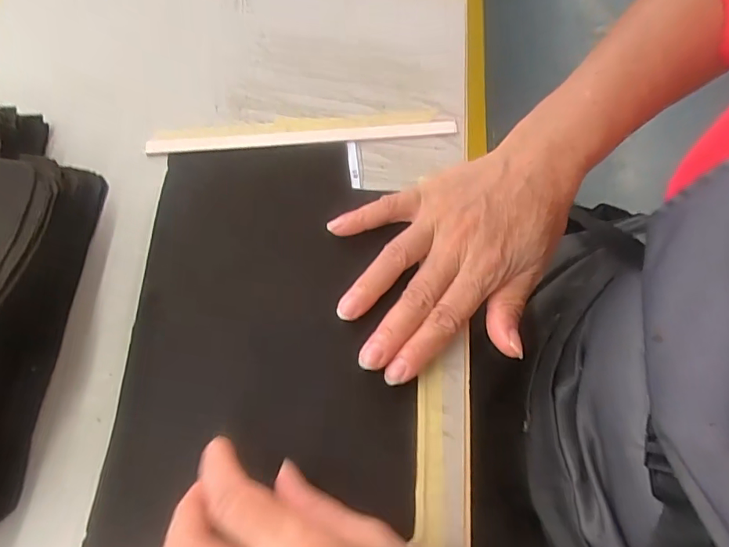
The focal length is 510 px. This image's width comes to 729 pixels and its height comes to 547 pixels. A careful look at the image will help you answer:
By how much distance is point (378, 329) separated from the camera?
305 mm

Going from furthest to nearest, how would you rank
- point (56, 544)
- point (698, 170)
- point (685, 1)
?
point (685, 1) → point (698, 170) → point (56, 544)

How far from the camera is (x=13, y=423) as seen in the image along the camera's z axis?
0.898ft

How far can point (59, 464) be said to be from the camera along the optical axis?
27.6cm

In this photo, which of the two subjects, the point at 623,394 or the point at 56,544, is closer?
the point at 56,544

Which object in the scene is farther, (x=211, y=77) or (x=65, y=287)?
(x=211, y=77)

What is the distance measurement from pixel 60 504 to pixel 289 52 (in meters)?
0.33

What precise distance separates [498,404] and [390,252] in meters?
0.20

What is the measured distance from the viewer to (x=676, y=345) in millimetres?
256

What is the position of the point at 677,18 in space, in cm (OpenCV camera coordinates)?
(19.5, -15.9, 32.6)

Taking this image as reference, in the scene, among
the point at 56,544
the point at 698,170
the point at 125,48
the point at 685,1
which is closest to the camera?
the point at 56,544

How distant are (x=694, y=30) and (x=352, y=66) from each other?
0.729 feet

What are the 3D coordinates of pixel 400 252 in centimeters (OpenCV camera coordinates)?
(2.2, -1.3, 30.8)

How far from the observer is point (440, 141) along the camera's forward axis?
0.36m

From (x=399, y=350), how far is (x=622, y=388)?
140mm

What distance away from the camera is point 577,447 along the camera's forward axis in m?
0.34

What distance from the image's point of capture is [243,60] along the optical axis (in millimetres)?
376

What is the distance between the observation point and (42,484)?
27.2cm

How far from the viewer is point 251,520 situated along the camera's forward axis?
8.08 inches

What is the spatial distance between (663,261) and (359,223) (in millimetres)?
173

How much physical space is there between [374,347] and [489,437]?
0.18 metres

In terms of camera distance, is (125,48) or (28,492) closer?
(28,492)

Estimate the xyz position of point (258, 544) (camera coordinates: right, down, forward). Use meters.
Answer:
(-0.042, 0.108, 0.202)
